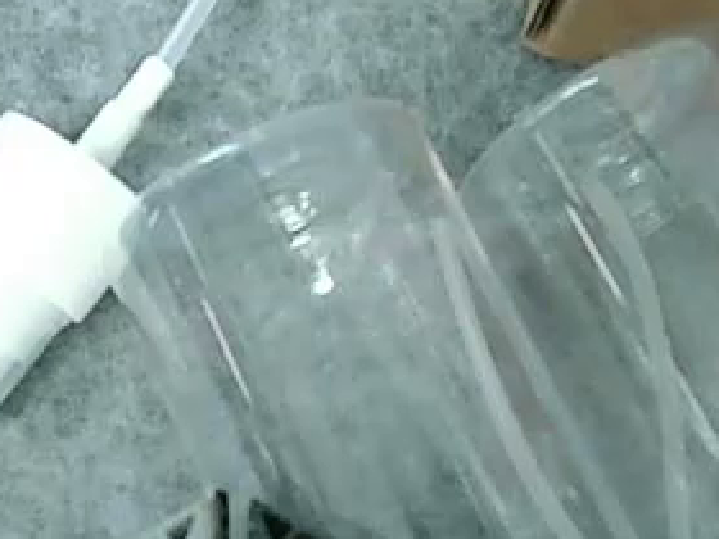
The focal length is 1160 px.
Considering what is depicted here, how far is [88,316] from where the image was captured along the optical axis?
167 mm

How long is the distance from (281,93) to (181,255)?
35 millimetres

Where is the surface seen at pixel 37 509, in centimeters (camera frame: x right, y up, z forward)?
(-4.5, -3.3, 15.9)

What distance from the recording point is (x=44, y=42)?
177mm

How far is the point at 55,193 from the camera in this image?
15.8 centimetres

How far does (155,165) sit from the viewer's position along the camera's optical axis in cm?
17.7

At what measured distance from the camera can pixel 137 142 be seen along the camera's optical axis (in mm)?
177

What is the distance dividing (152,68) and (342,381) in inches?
2.22

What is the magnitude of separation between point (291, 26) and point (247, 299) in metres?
0.049

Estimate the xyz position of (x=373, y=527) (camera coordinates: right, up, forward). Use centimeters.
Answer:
(0.2, -3.3, 14.6)

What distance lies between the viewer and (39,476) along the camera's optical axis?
0.160 meters

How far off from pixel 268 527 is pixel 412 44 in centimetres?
8.6

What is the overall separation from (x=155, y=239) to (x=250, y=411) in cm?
2.8

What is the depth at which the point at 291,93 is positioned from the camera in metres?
0.181

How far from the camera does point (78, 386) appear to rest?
6.48 inches

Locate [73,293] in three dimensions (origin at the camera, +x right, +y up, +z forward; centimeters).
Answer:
(-3.9, -0.3, 15.9)

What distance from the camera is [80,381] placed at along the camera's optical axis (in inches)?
6.49
